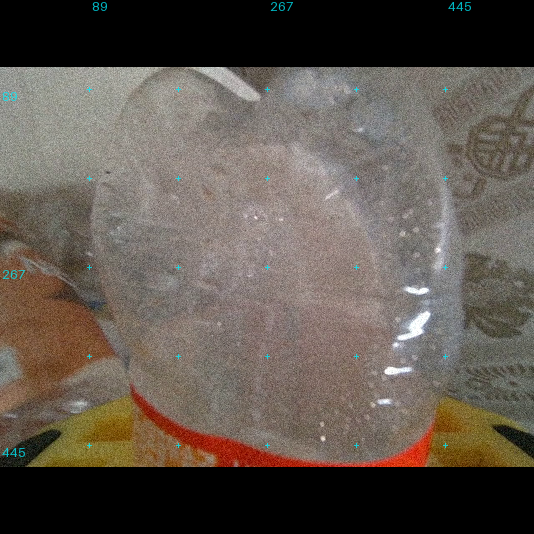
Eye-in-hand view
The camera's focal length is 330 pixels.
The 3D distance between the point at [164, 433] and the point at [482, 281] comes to 19.3 cm.
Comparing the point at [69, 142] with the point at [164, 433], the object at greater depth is the point at [69, 142].
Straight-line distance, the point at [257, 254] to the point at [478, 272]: 13.3 cm.
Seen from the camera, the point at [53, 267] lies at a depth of 15.3 cm.
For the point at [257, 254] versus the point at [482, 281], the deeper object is the point at [482, 281].
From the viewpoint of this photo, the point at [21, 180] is 18.5 cm away.
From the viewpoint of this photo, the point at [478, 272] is 18.6 cm away.
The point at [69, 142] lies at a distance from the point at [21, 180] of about 4.1 cm.
